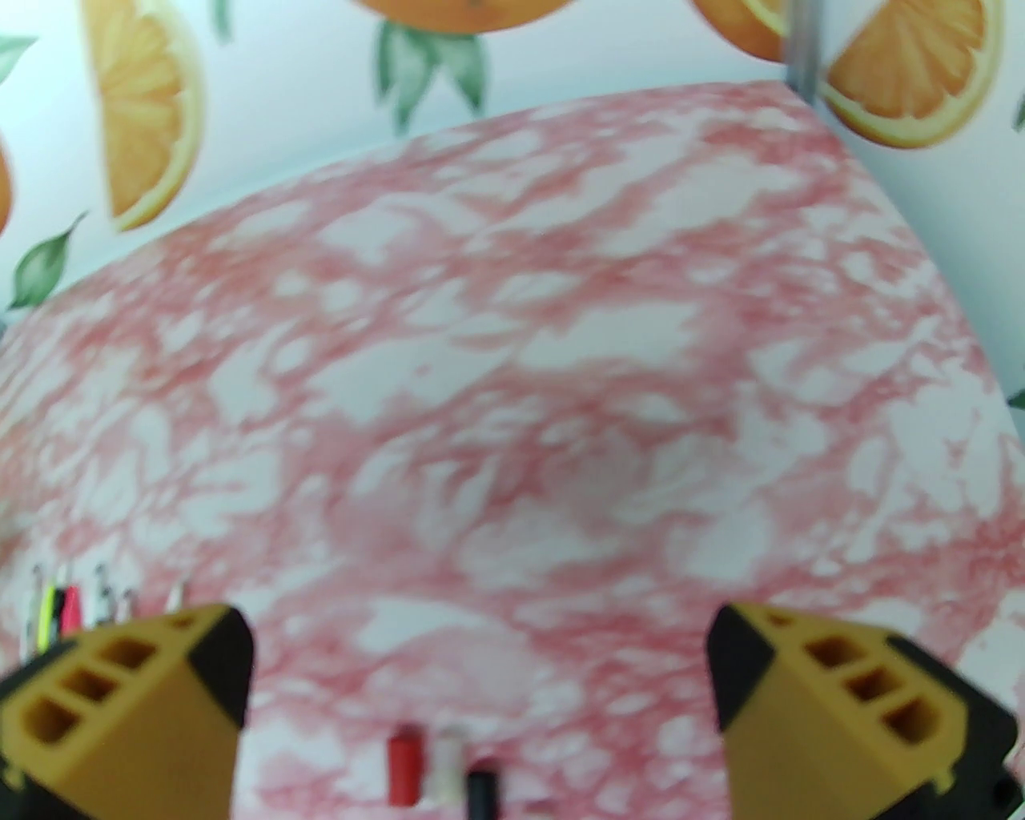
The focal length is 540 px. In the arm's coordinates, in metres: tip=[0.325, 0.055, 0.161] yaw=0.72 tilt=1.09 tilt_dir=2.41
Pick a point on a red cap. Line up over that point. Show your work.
Red cap: at (407, 744)
Where the gripper would land: (565, 679)
Error right in the image ≈ -0.074 m
Error up in the image ≈ -0.033 m
Image right, in the arm's axes = (cos(yaw), sin(yaw)) = (cos(0.72), sin(0.72)) = (0.752, 0.659)
Image up, in the arm's axes = (-sin(yaw), cos(yaw)) = (-0.659, 0.752)
Move = error right · image right + error up · image up = -0.074 · (0.752, 0.659) + (-0.033) · (-0.659, 0.752) = (-0.034, -0.074) m
Target = tip + move = (0.325, 0.055) + (-0.034, -0.074) = (0.291, -0.019) m
Distance to move = √((-0.034)² + (-0.074)²) = 0.081 m
Lined up before the move (within 0.02 m)? 0.081 ≥ 0.02, so no
